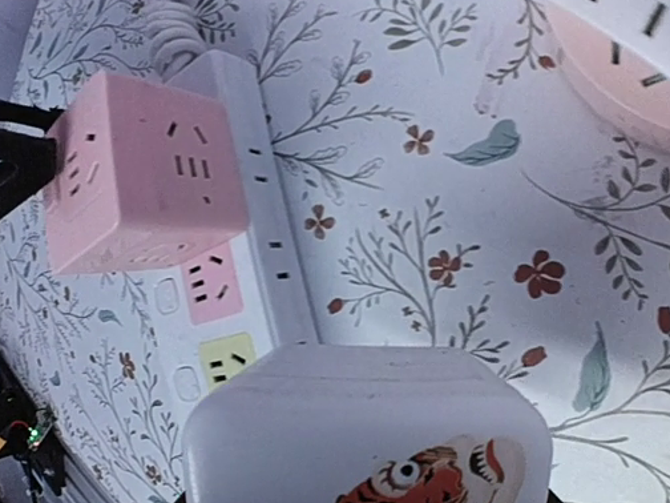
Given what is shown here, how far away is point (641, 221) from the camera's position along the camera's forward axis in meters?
0.13

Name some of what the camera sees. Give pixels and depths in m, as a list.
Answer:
- white tiger-sticker cube plug (364, 471): 0.057 m

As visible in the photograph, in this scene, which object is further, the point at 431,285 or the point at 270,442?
the point at 431,285

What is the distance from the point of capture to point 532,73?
145 mm

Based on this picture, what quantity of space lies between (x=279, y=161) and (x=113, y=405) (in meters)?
0.22

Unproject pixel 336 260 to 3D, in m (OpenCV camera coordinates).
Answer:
(0.001, 0.004, 0.189)

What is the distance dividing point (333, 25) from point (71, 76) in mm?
270

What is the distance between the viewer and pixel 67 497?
355 mm

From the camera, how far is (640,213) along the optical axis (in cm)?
12.7

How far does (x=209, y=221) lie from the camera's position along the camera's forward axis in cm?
15.8

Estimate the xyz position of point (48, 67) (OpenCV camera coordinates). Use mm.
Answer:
(-282, -179, 359)

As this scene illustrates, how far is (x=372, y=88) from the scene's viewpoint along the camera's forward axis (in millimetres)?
179

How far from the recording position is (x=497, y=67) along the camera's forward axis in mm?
152

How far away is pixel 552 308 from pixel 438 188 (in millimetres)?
61

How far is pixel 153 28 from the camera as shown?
21.0cm

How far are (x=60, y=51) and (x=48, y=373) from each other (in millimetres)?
297

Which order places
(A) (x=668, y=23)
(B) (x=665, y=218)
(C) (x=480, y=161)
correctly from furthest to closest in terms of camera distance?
(C) (x=480, y=161) > (B) (x=665, y=218) > (A) (x=668, y=23)

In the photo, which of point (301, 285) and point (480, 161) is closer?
point (480, 161)
